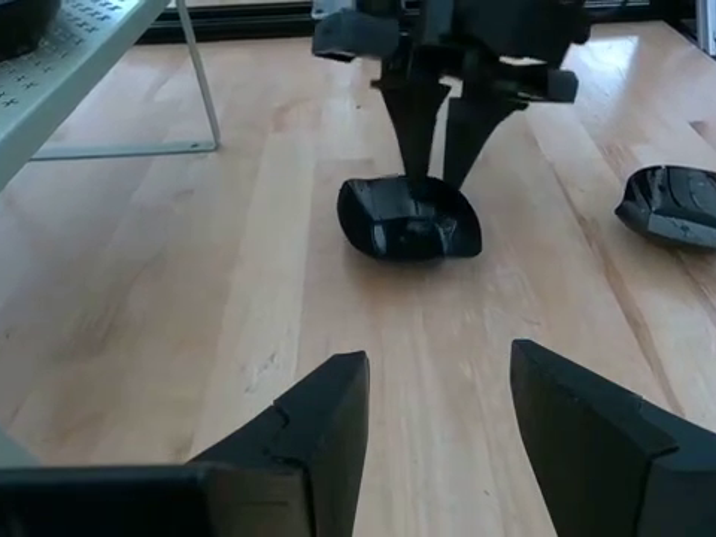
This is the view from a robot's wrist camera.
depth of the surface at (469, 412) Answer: 23.3 centimetres
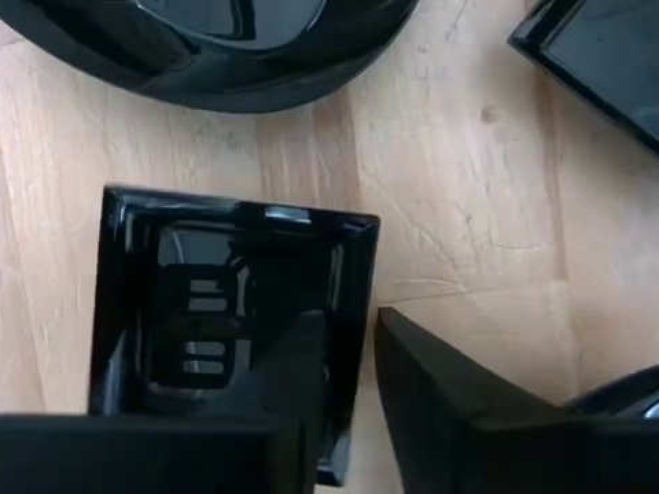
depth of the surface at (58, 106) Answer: 10.8 centimetres
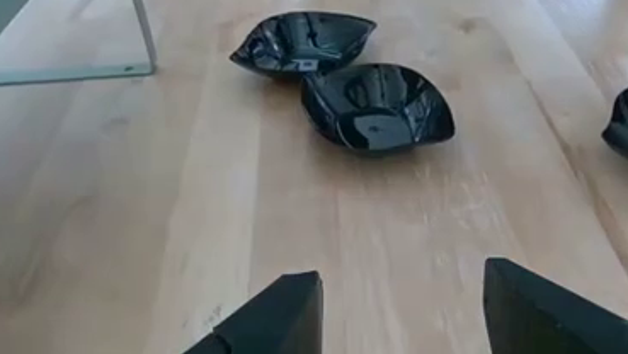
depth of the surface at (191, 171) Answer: 34.2 centimetres
